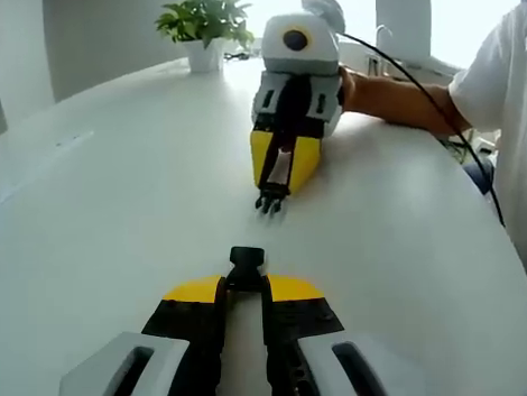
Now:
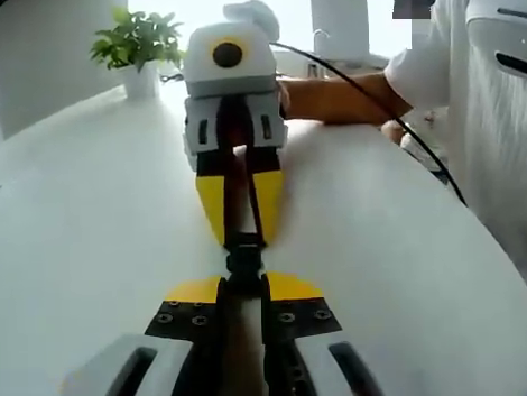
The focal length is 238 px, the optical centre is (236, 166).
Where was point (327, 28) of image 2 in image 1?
[390, 25]
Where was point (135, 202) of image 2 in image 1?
[206, 168]
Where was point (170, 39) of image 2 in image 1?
[238, 19]
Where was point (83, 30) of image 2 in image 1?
[143, 4]
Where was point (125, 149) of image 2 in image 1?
[193, 119]
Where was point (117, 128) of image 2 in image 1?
[183, 99]
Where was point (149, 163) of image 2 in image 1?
[219, 134]
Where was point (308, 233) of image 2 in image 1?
[365, 216]
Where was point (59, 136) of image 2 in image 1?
[122, 100]
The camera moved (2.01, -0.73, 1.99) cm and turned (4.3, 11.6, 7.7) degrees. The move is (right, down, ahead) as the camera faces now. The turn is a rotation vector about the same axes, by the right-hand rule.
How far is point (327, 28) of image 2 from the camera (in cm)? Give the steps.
In image 1: (390, 25)
Lens distortion: too large to triangulate
Estimated depth ≈ 179.9 cm
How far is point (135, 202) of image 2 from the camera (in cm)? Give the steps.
In image 1: (206, 168)
Lens distortion: too large to triangulate
Estimated depth ≈ 21.0 cm
